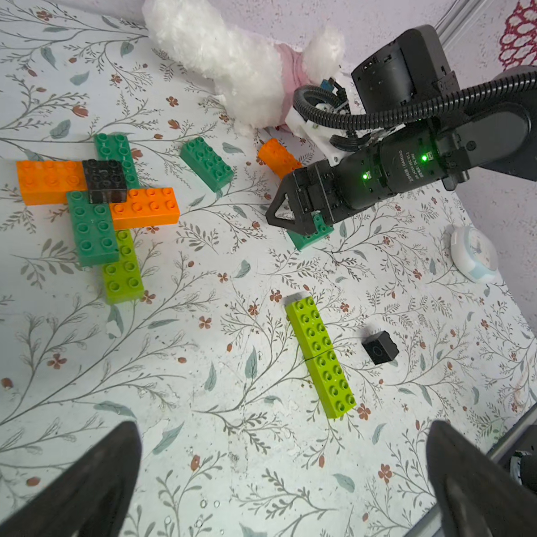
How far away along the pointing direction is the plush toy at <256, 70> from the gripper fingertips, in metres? Approx. 0.380 metres
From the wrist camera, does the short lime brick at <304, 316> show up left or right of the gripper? Right
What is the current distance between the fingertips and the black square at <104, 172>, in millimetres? Approx. 284 millimetres
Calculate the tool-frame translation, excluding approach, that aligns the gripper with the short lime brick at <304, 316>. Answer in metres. Right: 0.019 metres, down: 0.124 metres
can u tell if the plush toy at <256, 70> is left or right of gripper Left
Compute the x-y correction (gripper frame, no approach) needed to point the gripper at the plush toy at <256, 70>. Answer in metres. Left: 0.039 metres, up: 0.123 metres
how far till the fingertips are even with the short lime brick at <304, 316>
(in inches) Approx. 9.1 inches
